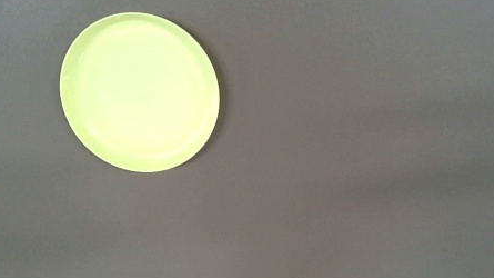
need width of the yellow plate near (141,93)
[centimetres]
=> 18.5 centimeters
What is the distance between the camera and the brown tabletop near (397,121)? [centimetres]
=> 53.3 centimeters
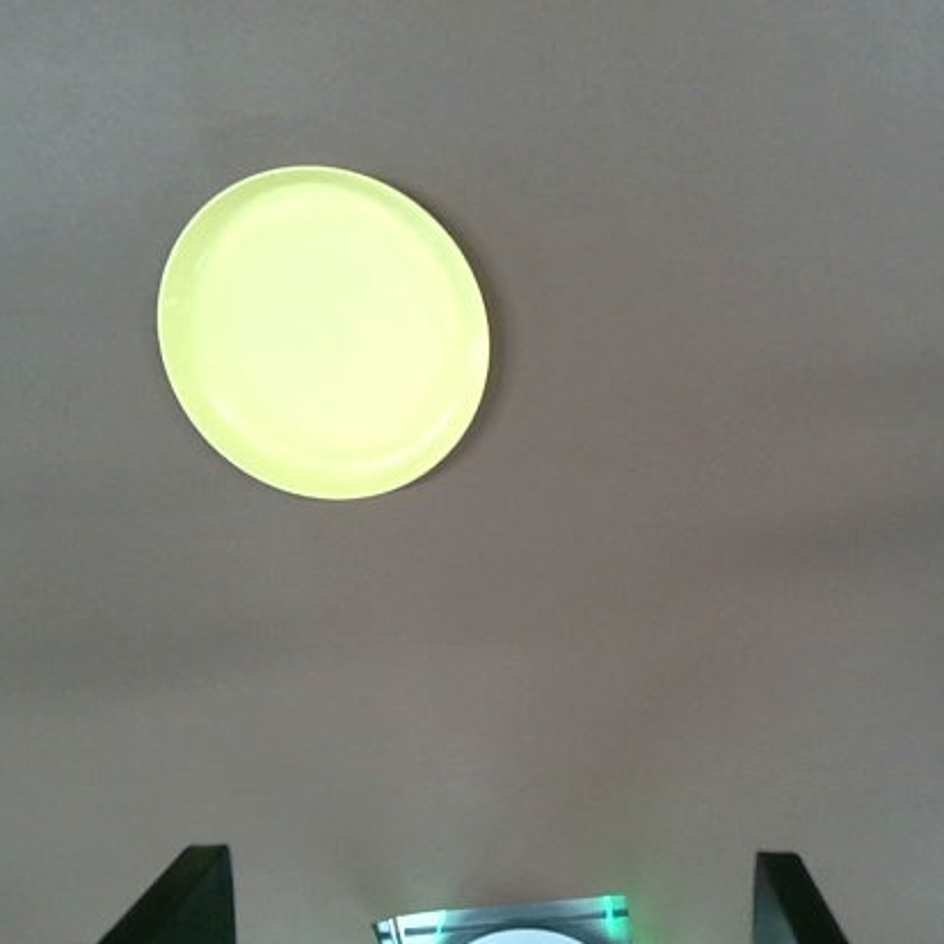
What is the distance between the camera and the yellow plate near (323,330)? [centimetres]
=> 50.4 centimeters
